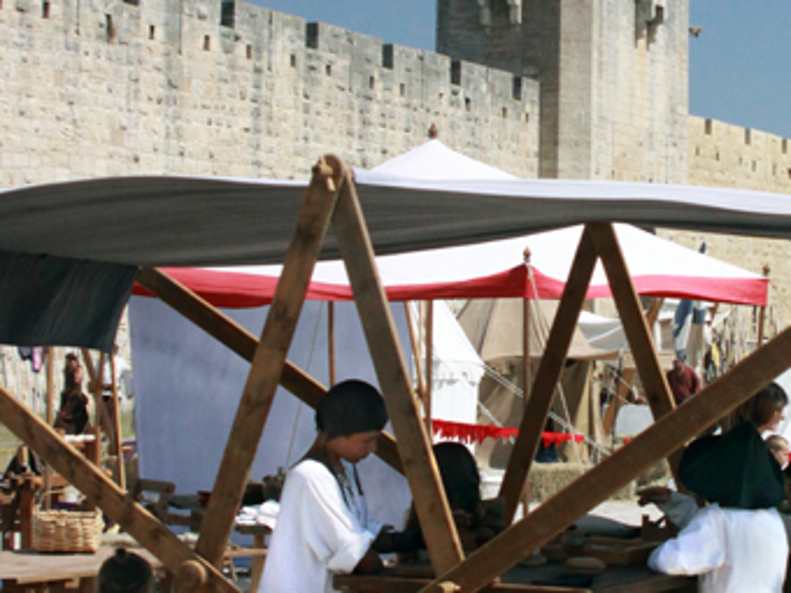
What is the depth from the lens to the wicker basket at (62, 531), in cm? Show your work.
Edges: (30, 530), (102, 531)
Real span across the line of sight ≈ 31.6 cm
Span in the image = √((102 − 30)² + (531 − 530)²) = 72 px
Focal length ≈ 1880 px
Distance from the camera = focal length × real span ÷ span in the image = 1880 × 31.6 ÷ 72 = 825.1 cm
